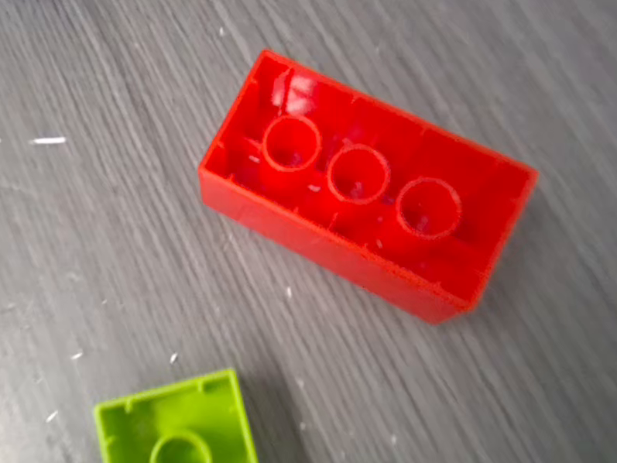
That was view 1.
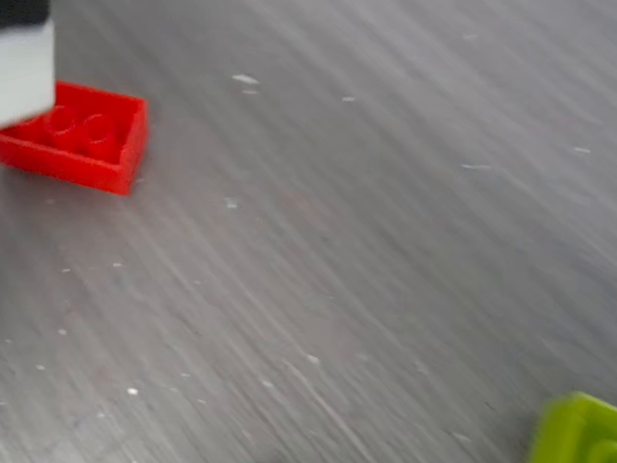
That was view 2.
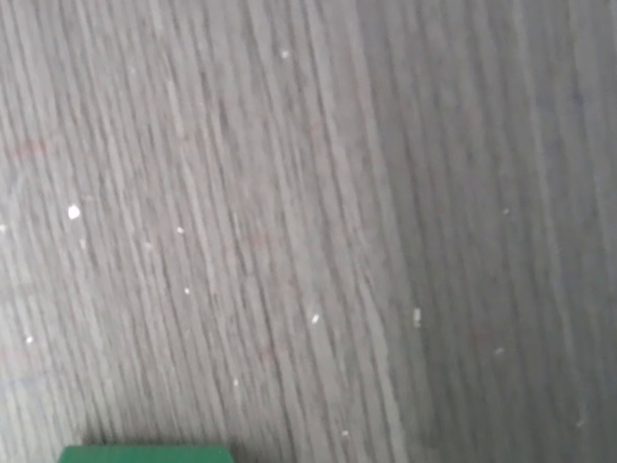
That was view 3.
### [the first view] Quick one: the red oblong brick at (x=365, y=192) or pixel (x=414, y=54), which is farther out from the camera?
Pixel (x=414, y=54).

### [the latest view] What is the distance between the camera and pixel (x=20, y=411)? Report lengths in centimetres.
About 8.8 centimeters.

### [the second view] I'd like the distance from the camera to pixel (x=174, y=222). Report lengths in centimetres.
About 21.4 centimeters.

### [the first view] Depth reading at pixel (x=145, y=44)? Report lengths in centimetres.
About 15.3 centimeters.

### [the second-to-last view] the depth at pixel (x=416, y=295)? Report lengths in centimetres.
About 21.8 centimeters.

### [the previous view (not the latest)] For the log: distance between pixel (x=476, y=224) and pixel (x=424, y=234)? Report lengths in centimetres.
About 2.1 centimeters.

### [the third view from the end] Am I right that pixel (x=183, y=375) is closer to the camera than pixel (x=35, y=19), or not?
Yep.

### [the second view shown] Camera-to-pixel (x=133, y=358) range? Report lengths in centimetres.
About 18.6 centimeters.

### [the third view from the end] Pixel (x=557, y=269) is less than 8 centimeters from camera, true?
Nope.

